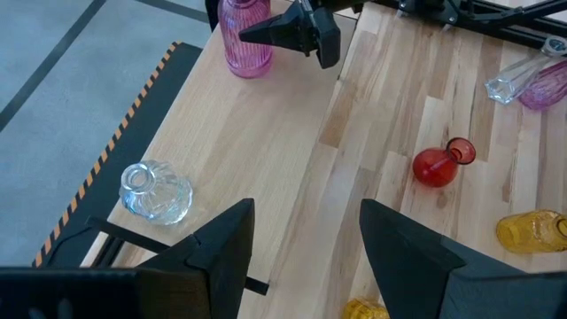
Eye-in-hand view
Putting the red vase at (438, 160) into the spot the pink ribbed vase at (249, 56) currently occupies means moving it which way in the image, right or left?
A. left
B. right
A. left
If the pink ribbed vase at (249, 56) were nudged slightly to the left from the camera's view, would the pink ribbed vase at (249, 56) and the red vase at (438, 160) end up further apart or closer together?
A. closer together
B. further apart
B. further apart
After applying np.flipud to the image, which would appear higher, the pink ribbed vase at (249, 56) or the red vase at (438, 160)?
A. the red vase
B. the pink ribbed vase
A. the red vase
